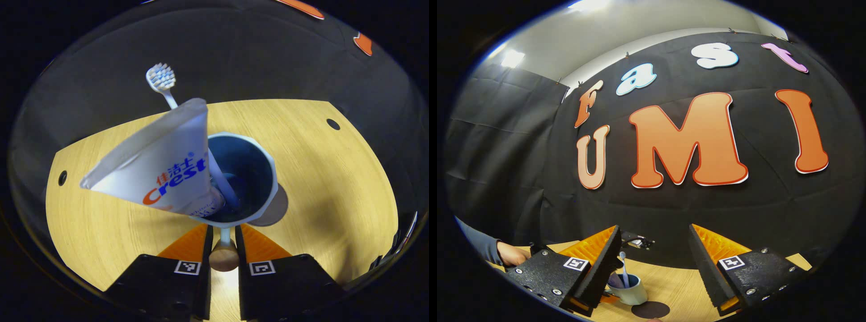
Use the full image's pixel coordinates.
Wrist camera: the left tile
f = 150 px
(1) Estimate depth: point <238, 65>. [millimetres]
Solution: Depth: 251 mm.
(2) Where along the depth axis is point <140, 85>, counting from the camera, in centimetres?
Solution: I'd estimate 25.7 cm.
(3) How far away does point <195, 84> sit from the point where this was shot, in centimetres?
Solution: It's roughly 29.5 cm from the lens.
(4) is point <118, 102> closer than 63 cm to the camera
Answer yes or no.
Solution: Yes
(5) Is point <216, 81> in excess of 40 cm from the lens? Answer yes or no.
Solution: No
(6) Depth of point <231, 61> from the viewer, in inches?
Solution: Roughly 9.4 in from the viewpoint.
